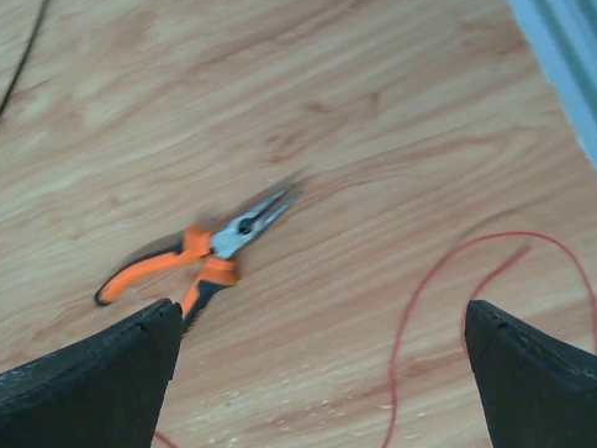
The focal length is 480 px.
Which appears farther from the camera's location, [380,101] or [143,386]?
[380,101]

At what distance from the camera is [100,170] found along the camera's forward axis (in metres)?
0.365

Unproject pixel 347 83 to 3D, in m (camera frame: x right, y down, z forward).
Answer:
(0.033, -0.095, 0.327)

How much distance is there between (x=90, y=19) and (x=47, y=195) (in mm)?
142

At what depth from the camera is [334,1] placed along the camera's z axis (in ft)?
1.109

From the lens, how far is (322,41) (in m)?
0.336

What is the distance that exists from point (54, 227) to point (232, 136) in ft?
0.500

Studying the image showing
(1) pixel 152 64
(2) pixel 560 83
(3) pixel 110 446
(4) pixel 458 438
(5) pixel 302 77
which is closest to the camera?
(3) pixel 110 446

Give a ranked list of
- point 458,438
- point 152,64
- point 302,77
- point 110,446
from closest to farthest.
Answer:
1. point 110,446
2. point 458,438
3. point 302,77
4. point 152,64

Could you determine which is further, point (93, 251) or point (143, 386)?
point (93, 251)

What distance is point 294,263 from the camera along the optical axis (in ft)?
1.038

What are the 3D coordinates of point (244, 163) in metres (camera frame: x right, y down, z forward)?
(-0.037, -0.041, 0.336)

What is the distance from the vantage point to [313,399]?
11.79 inches

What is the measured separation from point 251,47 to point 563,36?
0.685 ft

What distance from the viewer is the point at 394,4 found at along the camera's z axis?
327 millimetres

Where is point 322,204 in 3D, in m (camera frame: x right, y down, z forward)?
(0.016, -0.013, 0.318)

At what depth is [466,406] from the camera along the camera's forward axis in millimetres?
276

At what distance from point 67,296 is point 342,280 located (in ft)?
0.668

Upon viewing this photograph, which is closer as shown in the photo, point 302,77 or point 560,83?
point 560,83

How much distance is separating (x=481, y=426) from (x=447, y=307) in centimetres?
7.2

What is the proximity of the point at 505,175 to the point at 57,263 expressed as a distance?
319mm

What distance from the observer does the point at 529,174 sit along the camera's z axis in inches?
11.32

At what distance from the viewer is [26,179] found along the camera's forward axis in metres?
0.380
